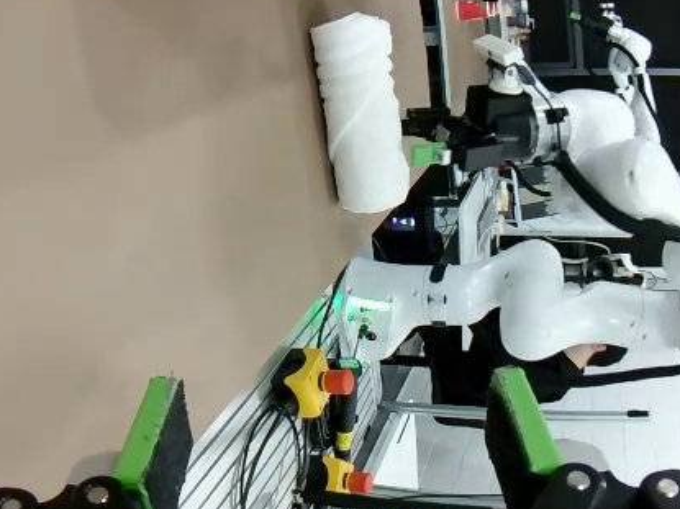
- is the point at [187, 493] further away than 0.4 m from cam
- yep
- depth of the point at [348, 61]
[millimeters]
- ~567 mm
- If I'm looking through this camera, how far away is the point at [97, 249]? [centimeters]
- ~31.9 cm
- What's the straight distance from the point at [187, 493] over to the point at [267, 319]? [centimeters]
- ~27.8 cm
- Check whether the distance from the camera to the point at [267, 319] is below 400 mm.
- nope
